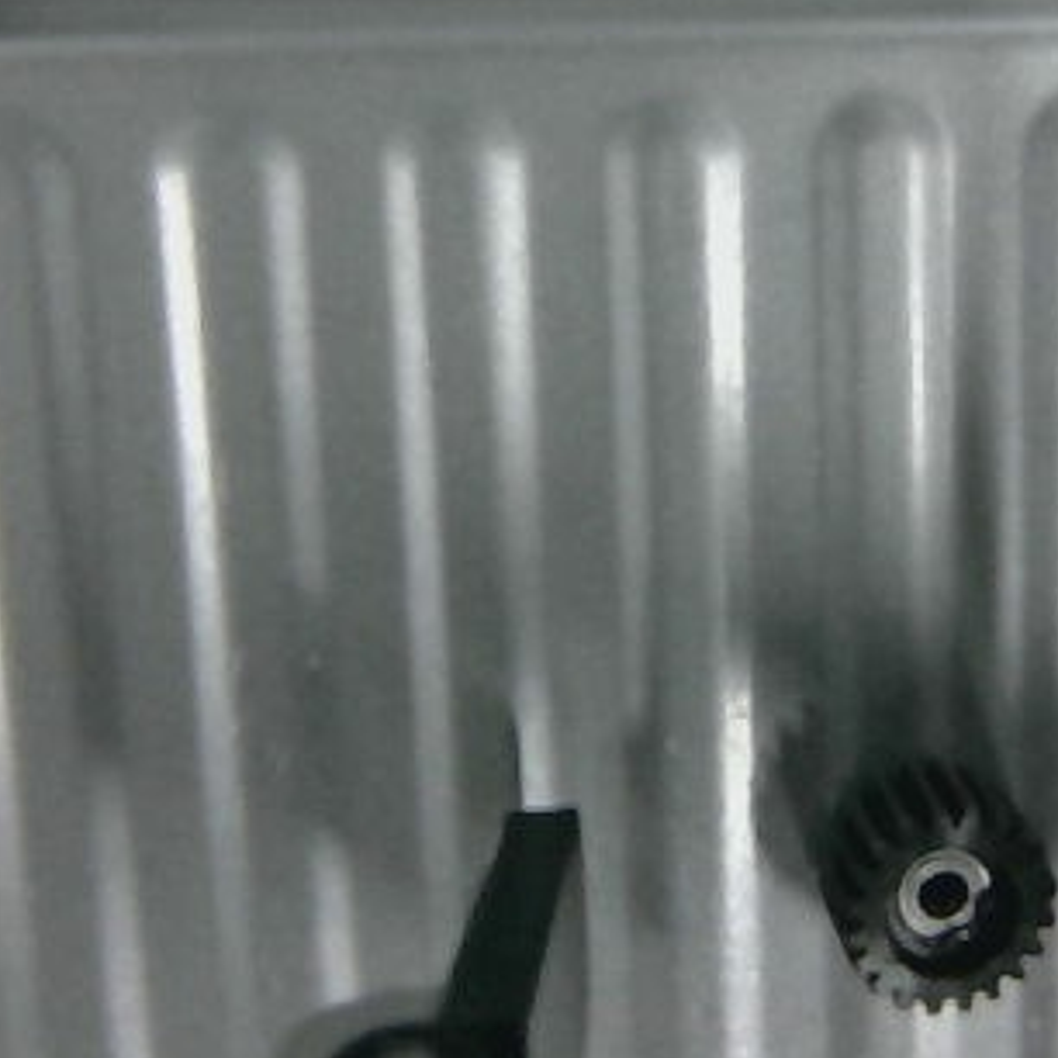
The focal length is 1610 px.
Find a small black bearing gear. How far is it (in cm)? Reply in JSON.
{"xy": [935, 866], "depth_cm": 15.7}
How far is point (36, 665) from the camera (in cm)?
15.2
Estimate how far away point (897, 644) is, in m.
0.161
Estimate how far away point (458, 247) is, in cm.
15.1
